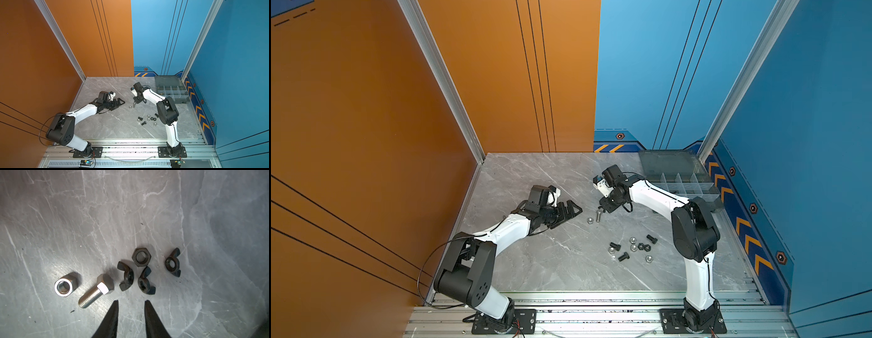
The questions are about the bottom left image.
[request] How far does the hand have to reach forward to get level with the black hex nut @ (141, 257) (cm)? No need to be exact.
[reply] 6 cm
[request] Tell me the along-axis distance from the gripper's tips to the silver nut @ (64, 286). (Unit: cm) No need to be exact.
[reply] 3 cm
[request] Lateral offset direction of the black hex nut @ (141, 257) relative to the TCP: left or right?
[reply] right
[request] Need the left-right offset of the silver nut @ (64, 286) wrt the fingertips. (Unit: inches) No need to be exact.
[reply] left 4 in
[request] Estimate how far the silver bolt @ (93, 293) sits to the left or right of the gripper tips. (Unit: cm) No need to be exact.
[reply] left 5 cm
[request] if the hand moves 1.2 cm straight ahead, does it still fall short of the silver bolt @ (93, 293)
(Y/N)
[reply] Y
